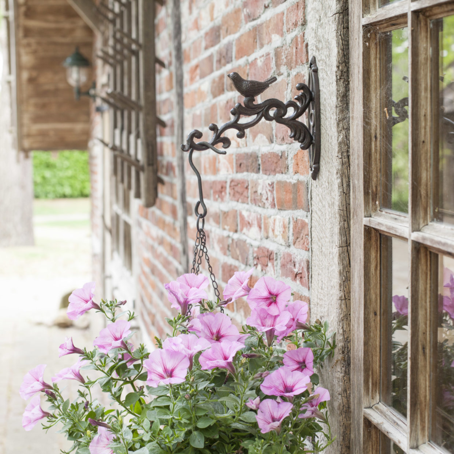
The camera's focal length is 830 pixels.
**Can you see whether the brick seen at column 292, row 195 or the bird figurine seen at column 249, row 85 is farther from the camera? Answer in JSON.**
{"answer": "brick"}

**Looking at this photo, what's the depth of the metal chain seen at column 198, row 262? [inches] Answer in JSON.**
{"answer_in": 71.4}

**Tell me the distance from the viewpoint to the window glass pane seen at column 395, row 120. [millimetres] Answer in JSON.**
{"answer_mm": 1438}

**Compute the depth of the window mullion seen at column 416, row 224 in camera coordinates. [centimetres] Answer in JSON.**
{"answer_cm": 136.0}

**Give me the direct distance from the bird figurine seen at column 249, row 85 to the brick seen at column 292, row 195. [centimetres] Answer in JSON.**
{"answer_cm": 31.9}

